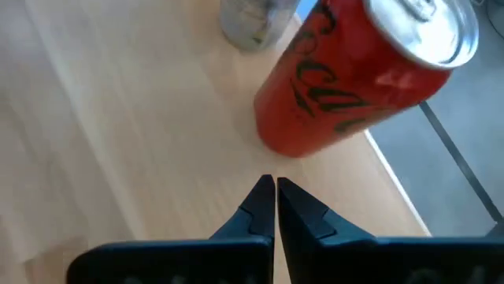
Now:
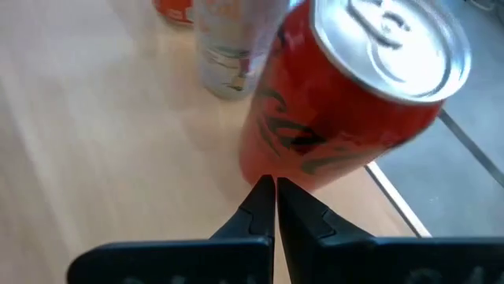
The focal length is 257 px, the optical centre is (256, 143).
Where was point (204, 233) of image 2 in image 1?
[219, 166]
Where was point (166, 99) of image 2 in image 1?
[187, 44]
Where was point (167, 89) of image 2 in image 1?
[188, 34]
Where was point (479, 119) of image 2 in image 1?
[453, 110]
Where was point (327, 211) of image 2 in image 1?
on the gripper
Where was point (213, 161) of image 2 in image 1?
[228, 105]
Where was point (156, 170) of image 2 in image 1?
[178, 106]
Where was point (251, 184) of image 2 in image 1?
[262, 129]
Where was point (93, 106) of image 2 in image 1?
[118, 41]
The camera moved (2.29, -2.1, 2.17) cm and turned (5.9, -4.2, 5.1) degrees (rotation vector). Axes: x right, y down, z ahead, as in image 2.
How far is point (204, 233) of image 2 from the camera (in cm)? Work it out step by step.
In image 1: (219, 166)
Lens distortion: small
Corrected for the turn = (219, 166) rotated by (-5.9, 4.2, -5.1) degrees = (241, 195)
Disparity in y = 195 - 233 = -38 px
Pixels from centre = 195 - 143 = 52 px
Depth = (focal length * move down - pixels from centre * move ahead) / disparity = (257 * (-2.1) - 52 * 2.17) / (-38) = (-539.7 - 112.84) / (-38) = -652.54 / (-38) = 17.2 cm
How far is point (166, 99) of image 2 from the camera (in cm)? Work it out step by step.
In image 1: (187, 44)
Lens distortion: small
Corrected for the turn = (187, 44) rotated by (-5.9, 4.2, -5.1) degrees = (202, 80)
Disparity in x = 202 - 166 = 36 px
Pixels from centre = 202 - 256 = -54 px
Depth = (focal length * move right - pixels from centre * move ahead) / disparity = (257 * 2.29 - (-54) * 2.17) / 36 = (588.53 - (-117.18)) / 36 = 705.71 / 36 = 19.6 cm
